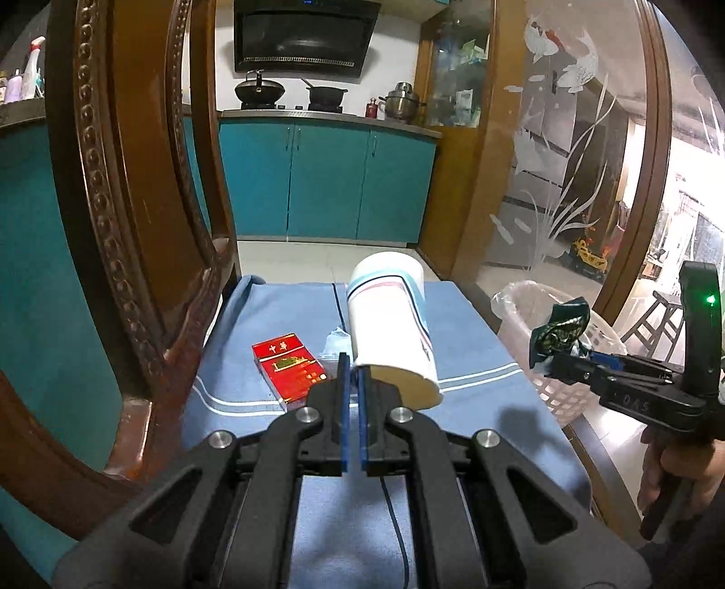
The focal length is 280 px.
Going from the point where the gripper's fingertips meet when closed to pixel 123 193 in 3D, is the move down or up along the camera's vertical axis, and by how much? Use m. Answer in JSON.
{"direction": "up", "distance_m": 0.098}

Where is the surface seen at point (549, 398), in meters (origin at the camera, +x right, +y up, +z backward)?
(0.290, -0.154, -0.309)

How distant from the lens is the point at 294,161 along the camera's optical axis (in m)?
1.40

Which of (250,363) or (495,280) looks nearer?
(250,363)

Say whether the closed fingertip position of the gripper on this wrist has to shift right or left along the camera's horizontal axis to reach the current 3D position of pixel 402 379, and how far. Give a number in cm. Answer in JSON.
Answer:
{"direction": "right", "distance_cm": 2.2}

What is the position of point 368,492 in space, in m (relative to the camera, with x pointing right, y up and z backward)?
(0.014, -0.169, -0.191)

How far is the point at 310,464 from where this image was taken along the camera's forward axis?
0.06 m

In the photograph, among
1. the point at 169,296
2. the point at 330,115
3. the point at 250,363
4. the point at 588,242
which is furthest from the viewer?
the point at 330,115

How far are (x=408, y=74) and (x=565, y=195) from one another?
1.62 metres

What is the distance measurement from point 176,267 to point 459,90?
176.2cm

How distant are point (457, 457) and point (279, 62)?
6.927 feet

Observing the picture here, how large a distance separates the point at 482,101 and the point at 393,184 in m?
0.73

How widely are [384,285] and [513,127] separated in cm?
118.1

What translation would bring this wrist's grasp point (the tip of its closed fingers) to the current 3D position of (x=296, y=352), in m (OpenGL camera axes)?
(-0.061, -0.033, -0.171)

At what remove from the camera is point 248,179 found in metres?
1.40

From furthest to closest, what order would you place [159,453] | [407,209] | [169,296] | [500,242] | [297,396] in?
[407,209] > [500,242] > [297,396] > [169,296] > [159,453]

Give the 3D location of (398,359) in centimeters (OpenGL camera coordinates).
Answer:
(2.0, -2.8, -11.0)

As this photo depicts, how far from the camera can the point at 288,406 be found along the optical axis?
24.6cm

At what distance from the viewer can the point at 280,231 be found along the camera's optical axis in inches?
63.27

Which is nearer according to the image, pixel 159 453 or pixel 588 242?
pixel 159 453

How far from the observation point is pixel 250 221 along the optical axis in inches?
60.53

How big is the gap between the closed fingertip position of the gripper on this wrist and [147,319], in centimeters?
13.9

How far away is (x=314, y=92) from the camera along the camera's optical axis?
137.9cm

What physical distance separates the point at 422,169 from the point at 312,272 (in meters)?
0.91

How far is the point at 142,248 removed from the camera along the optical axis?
15.1 centimetres

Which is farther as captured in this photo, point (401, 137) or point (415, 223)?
point (415, 223)

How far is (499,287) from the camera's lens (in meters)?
1.04
